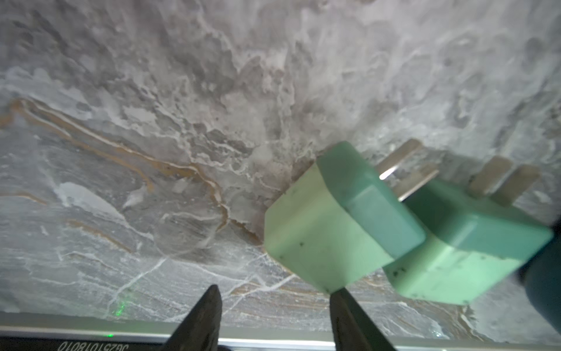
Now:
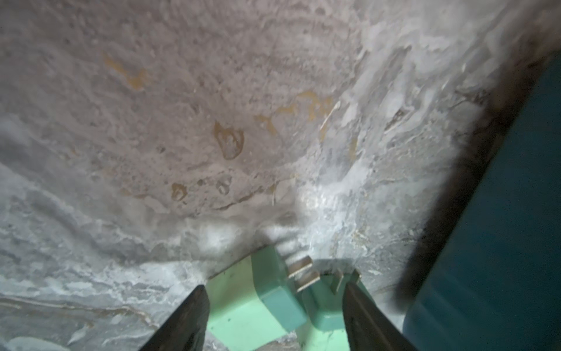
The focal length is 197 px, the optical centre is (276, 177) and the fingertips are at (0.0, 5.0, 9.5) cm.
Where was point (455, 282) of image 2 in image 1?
out of view
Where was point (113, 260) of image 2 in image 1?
[187, 77]
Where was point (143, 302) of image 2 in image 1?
[216, 165]
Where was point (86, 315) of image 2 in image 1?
[146, 168]
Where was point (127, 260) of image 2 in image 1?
[206, 82]
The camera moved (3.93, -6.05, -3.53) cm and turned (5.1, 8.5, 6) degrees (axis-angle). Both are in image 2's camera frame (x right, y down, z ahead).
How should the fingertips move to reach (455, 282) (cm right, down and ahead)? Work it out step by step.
Same point in image 1: out of view, so can't triangulate
Estimated depth ≈ 11.9 cm
Right of the camera ≈ 10.9 cm
Down from the camera ≈ 6.0 cm
From the fingertips = (right, down, depth) - fingertips = (10.9, 6.0, 11.9) - (0.0, 5.0, 9.5) = (10.9, 1.0, 2.4) cm
If I closed now, would that point be between the fingertips? no
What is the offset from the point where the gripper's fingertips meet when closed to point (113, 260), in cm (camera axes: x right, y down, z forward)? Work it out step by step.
Same point in image 1: (187, 77)
Lens distortion: small
Without the rotation = (187, 77) rotated by (-5.1, -8.5, -6) degrees = (144, 102)
Shift in y = 102 - 260 = -158 px
Pixels from centre = 102 - 177 = -75 px
Depth = (focal length · move down - pixels from centre · move ahead) / shift = (197 · (-6.05) - (-75) · (-3.53)) / (-158) = (-1191.85 - 264.75) / (-158) = -1456.6 / (-158) = 9.2 cm
Right of the camera ≈ -7.7 cm
Down from the camera ≈ 3.6 cm
From the fingertips = (right, down, depth) - fingertips = (-7.7, 3.6, 9.2) - (0.0, 5.0, 9.5) = (-7.7, -1.4, -0.3) cm
If I closed now, would that point be between the fingertips? no
